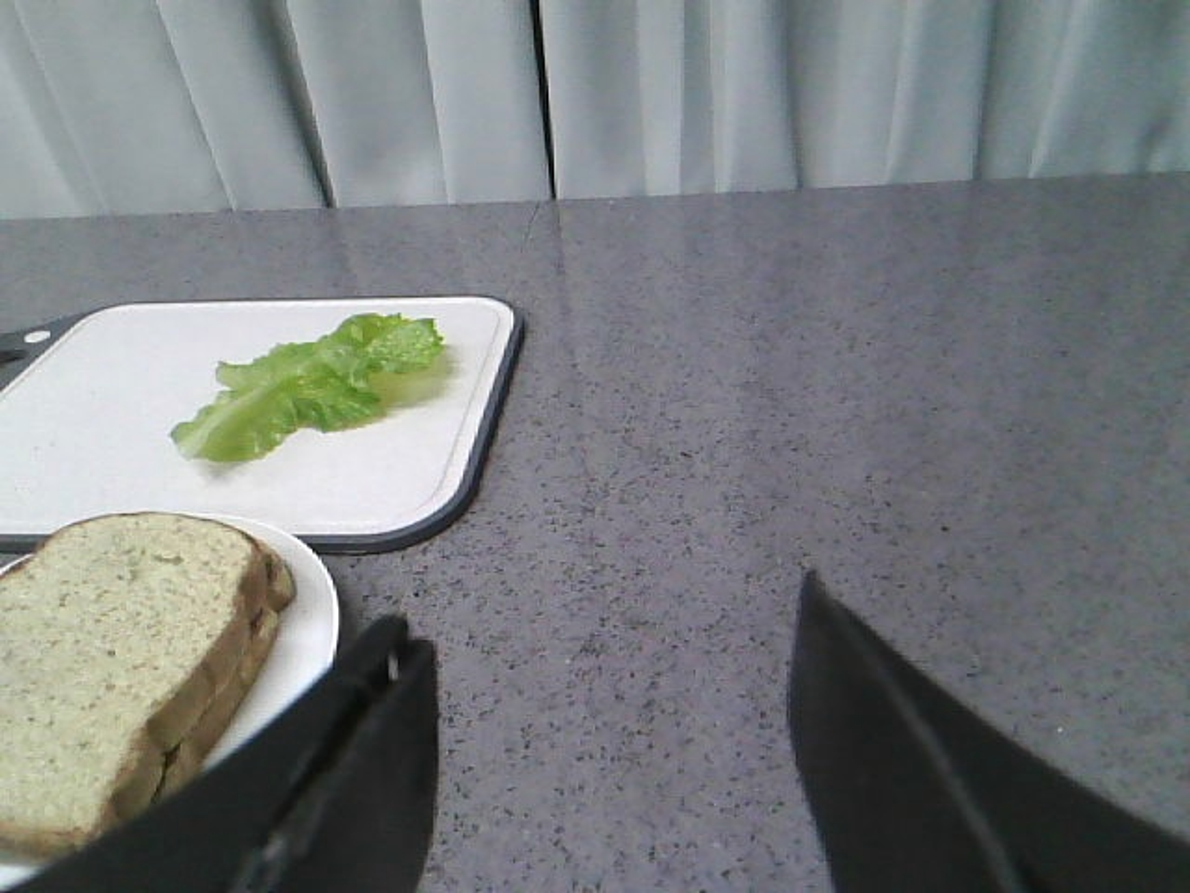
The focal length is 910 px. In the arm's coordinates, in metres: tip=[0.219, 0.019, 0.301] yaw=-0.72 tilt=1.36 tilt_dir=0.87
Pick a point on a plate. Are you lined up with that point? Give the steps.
Plate: pixel (307, 637)
Spot straight below the gripper: below the picture
Offset right in the picture ≈ -0.135 m
Offset up in the picture ≈ 0.182 m
Picture right, in the arm's axes = (cos(yaw), sin(yaw)) = (cos(-0.72), sin(-0.72)) = (0.752, -0.659)
Picture up, in the arm's axes = (-sin(yaw), cos(yaw)) = (0.659, 0.752)
Move = offset right × picture right + offset up × picture up = -0.135 × (0.752, -0.659) + 0.182 × (0.659, 0.752) = (0.018, 0.226) m
Target = tip + move = (0.219, 0.019) + (0.018, 0.226) = (0.237, 0.245) m
Distance to move = √(0.018² + 0.226²) = 0.227 m
Lined up (within 0.02 m)? 0.227 ≥ 0.02, so no
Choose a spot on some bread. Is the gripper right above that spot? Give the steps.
Bread: pixel (138, 622)
Spot straight below the gripper: below the picture
Offset right in the picture ≈ -0.184 m
Offset up in the picture ≈ 0.163 m
Picture right, in the arm's axes = (cos(yaw), sin(yaw)) = (cos(-0.72), sin(-0.72)) = (0.752, -0.659)
Picture up, in the arm's axes = (-sin(yaw), cos(yaw)) = (0.659, 0.752)
Move = offset right × picture right + offset up × picture up = -0.184 × (0.752, -0.659) + 0.163 × (0.659, 0.752) = (-0.031, 0.244) m
Target = tip + move = (0.219, 0.019) + (-0.031, 0.244) = (0.188, 0.263) m
Distance to move = √((-0.031)² + 0.244²) = 0.246 m
Lined up (within 0.02 m)? 0.246 ≥ 0.02, so no
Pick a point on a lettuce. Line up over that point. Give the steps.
Lettuce: pixel (328, 382)
Spot straight below the gripper: below the picture
Offset right in the picture ≈ -0.164 m
Offset up in the picture ≈ 0.354 m
Picture right, in the arm's axes = (cos(yaw), sin(yaw)) = (cos(-0.72), sin(-0.72)) = (0.752, -0.659)
Picture up, in the arm's axes = (-sin(yaw), cos(yaw)) = (0.659, 0.752)
Move = offset right × picture right + offset up × picture up = -0.164 × (0.752, -0.659) + 0.354 × (0.659, 0.752) = (0.110, 0.374) m
Target = tip + move = (0.219, 0.019) + (0.110, 0.374) = (0.329, 0.393) m
Distance to move = √(0.110² + 0.374²) = 0.390 m
Already lined up (within 0.02 m)? 0.390 ≥ 0.02, so no
